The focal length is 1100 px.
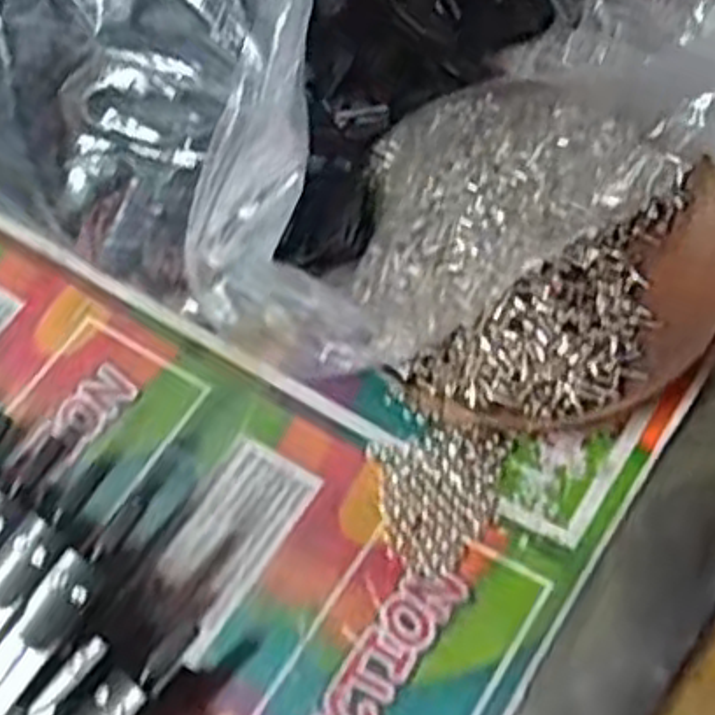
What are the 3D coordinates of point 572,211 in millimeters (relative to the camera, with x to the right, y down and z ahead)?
(61, -41, 306)

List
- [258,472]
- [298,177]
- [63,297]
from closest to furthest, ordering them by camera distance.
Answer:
1. [298,177]
2. [258,472]
3. [63,297]

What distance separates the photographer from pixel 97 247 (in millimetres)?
303

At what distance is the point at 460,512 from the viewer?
29.7cm

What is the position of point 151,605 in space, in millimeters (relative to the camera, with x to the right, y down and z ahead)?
(-53, 64, 292)

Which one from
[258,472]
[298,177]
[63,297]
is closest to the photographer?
[298,177]

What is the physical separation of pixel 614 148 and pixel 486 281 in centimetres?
6.6

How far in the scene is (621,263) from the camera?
31.4cm

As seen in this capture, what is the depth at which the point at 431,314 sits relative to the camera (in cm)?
29.9

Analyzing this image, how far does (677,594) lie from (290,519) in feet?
0.341

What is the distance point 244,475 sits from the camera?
1.017ft

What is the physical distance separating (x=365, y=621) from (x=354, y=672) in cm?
1.3

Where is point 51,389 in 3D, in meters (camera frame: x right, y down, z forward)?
(-0.091, 0.009, 0.332)

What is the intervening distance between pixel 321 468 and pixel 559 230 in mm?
94

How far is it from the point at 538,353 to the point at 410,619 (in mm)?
77

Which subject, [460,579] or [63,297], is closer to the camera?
[460,579]

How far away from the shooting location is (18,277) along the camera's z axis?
354 millimetres

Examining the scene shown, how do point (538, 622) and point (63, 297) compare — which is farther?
point (63, 297)

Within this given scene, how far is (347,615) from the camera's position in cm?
28.9

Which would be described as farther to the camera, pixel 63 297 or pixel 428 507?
pixel 63 297

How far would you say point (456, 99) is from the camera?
1.123 ft

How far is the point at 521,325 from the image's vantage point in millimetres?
293
